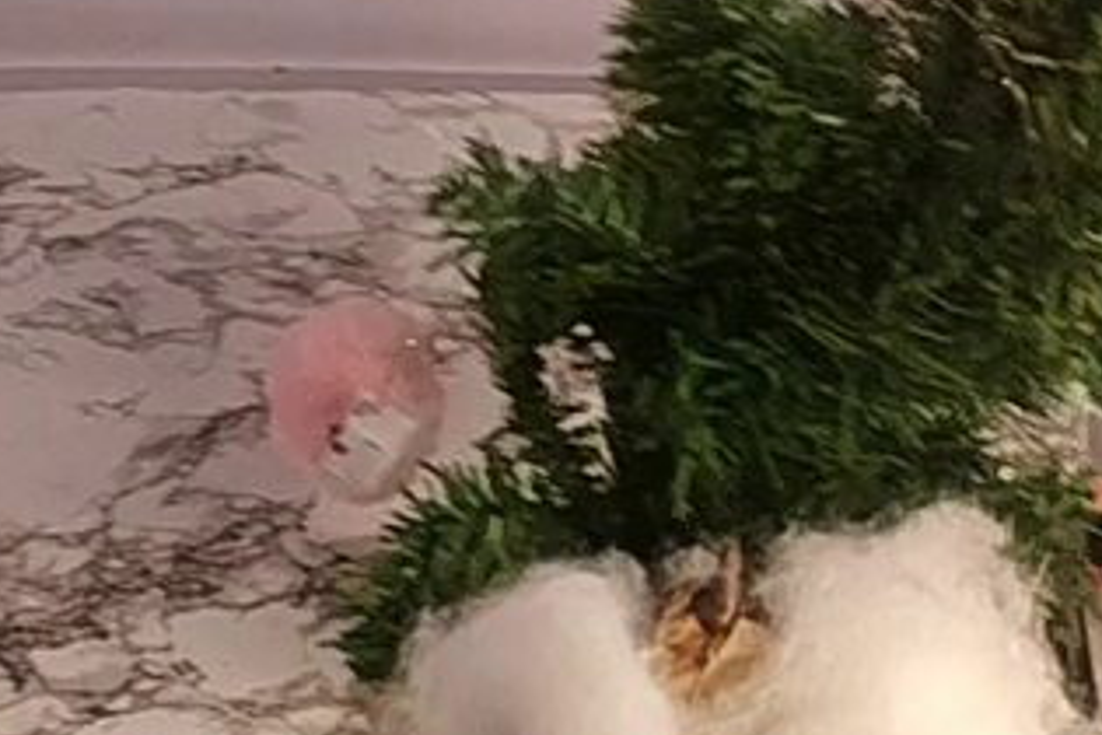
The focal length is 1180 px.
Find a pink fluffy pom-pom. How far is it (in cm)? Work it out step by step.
Location: (355, 383)
Edge pixels: (299, 457), (421, 323)
Size in the image = √((421 - 299)² + (457 - 323)²) = 181 px
True size ≈ 5.4 cm
Distance = focal length · true size / size in the image = 1180 · 5.4 / 181 = 35.2 cm
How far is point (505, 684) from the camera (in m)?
0.09
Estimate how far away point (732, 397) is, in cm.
27.3
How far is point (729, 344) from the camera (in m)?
0.27
